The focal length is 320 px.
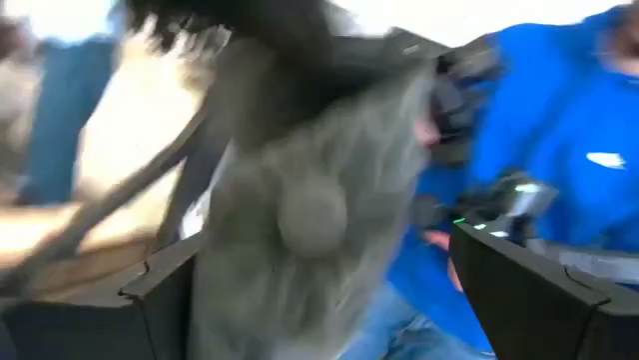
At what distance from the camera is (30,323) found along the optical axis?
38 millimetres

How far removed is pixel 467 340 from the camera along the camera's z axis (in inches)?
25.47

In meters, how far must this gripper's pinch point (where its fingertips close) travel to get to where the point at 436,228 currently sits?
0.534

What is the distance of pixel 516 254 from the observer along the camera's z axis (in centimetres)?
8.1

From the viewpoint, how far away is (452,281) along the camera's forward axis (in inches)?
25.97

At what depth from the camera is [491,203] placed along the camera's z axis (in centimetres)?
50.1

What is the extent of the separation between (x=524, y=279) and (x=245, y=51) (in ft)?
0.331

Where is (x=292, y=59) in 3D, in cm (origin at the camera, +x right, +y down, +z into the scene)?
(-1.0, -3.9, 10.3)

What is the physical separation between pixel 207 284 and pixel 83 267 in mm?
487

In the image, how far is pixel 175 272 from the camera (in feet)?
0.227

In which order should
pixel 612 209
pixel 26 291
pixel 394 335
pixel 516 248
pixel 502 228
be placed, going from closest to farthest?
pixel 516 248
pixel 26 291
pixel 502 228
pixel 612 209
pixel 394 335

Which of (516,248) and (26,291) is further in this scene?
(26,291)

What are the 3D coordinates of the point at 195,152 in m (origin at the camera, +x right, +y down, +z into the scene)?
(-0.185, -0.044, 0.470)

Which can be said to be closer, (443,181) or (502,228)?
(502,228)

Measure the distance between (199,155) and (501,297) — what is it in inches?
18.19

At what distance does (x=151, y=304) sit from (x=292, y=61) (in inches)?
3.10

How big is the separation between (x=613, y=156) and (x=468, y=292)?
0.678 m

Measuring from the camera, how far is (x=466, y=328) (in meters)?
0.648

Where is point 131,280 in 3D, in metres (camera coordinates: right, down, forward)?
(-0.038, 0.020, 0.065)

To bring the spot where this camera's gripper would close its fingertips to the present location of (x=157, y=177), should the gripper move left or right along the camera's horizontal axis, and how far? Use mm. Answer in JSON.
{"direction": "left", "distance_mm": 232}

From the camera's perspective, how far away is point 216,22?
0.100 metres

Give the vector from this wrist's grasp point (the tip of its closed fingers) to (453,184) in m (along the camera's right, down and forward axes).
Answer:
(0.264, -0.016, 0.561)

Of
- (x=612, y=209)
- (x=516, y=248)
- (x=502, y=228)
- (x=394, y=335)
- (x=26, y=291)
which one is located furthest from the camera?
(x=394, y=335)

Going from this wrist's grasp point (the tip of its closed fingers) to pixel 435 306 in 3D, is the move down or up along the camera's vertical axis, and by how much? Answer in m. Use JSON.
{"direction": "down", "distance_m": 0.238}

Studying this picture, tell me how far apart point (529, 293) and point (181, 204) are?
513 mm

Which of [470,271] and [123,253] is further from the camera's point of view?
[123,253]

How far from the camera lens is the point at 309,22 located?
0.320 ft
